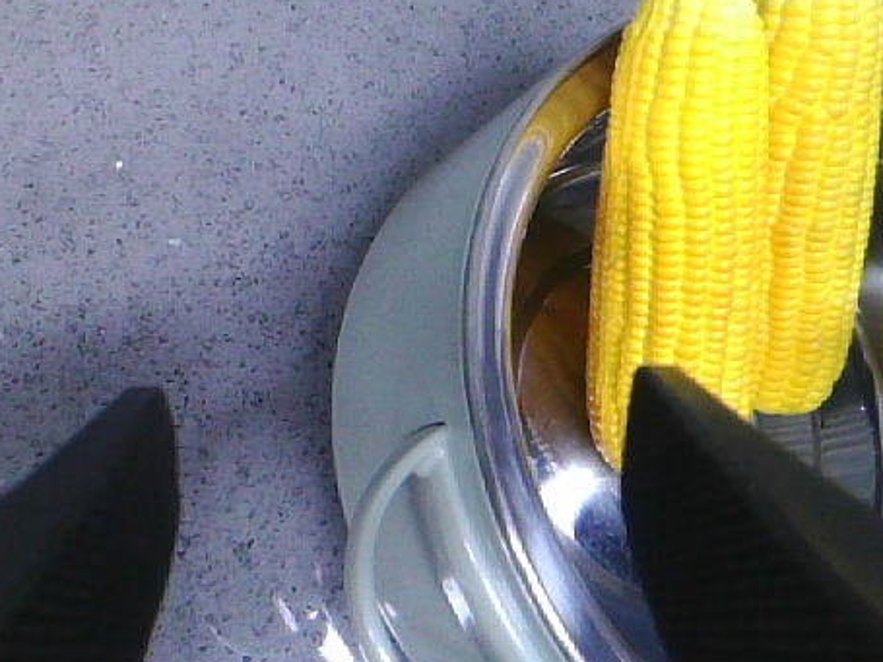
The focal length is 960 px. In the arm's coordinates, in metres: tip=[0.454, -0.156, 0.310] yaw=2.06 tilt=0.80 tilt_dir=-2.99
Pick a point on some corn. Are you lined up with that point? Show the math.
Corn: at (678, 228)
Where the gripper would land if it went straight down: (155, 517)
Gap right in the image ≈ 0.121 m
Gap up in the image ≈ 0.074 m
Image right, in the arm's axes = (cos(yaw), sin(yaw)) = (cos(2.06), sin(2.06)) = (-0.470, 0.883)
Image up, in the arm's axes = (-sin(yaw), cos(yaw)) = (-0.883, -0.470)
Move = gap right * image right + gap up * image up = 0.121 * (-0.470, 0.883) + 0.074 * (-0.883, -0.470) = (-0.122, 0.072) m
Goal = tip + move = (0.454, -0.156) + (-0.122, 0.072) = (0.332, -0.084) m
Distance to move = sqrt((-0.122)^2 + 0.072^2) = 0.142 m
Lined up (within 0.02 m)? 0.142 >= 0.02, so no
